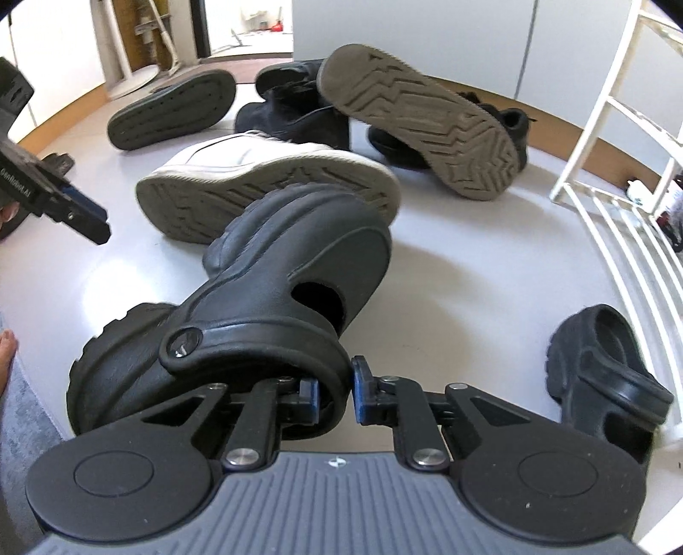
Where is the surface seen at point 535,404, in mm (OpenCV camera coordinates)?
(176, 103, 230)

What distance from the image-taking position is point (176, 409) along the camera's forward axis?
0.075 m

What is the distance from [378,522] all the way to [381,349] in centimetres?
23.0

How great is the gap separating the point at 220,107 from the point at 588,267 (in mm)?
680

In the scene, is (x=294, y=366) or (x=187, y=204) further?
(x=187, y=204)

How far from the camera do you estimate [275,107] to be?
1.170 feet

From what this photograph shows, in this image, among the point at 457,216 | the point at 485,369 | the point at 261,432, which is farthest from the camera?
the point at 457,216

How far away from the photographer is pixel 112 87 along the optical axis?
0.881 meters

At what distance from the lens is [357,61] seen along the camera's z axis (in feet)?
0.912

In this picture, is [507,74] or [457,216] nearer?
[457,216]

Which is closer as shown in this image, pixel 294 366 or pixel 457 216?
pixel 294 366

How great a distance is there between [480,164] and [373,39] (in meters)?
0.382

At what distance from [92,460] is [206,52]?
156.4 cm

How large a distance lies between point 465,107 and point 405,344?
27.5 cm

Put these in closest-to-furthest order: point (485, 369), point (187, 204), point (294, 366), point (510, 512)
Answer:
point (510, 512)
point (294, 366)
point (485, 369)
point (187, 204)

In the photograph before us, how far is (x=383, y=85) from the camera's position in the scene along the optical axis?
0.294 m

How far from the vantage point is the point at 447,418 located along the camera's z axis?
0.255 feet

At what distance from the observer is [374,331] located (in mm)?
277

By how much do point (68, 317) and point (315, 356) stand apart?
35.1cm

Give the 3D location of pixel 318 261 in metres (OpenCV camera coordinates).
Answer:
(-0.009, -0.012, 0.140)

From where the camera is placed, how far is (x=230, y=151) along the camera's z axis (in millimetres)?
296

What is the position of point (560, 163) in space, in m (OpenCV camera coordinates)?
(0.475, -0.268, 0.516)

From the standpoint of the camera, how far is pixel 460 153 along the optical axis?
34.7 cm
